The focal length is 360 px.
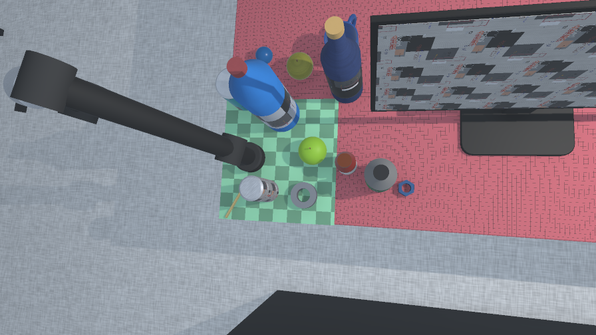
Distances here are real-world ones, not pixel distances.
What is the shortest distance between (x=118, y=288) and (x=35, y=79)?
151.4 cm

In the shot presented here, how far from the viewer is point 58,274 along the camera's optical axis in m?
1.73

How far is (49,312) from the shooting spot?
172.0 centimetres

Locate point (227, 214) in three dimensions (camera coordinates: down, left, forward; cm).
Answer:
(11.4, 17.1, 87.0)

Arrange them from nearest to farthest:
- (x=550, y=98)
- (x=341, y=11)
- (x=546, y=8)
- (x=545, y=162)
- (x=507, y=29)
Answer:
(x=546, y=8), (x=507, y=29), (x=550, y=98), (x=545, y=162), (x=341, y=11)

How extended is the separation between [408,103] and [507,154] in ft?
0.86

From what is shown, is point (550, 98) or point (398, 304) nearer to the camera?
point (550, 98)

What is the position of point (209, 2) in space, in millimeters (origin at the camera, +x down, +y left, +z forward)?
(-798, 430, 1728)

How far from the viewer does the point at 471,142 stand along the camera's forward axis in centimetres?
77.5

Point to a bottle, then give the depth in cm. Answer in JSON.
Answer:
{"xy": [380, 175], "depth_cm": 68.0}

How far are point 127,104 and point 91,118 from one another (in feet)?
0.27

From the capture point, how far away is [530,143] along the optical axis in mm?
752

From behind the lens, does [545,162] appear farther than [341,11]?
No

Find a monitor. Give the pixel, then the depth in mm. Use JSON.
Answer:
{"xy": [491, 72], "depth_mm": 516}

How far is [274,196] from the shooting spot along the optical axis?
2.714 ft

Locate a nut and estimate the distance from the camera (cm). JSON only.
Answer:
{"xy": [410, 185], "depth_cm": 78.4}

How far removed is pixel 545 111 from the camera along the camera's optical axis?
0.75 metres

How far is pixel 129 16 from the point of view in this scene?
1812 millimetres

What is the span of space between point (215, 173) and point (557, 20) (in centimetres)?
142.0

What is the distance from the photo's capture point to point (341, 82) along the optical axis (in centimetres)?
70.3
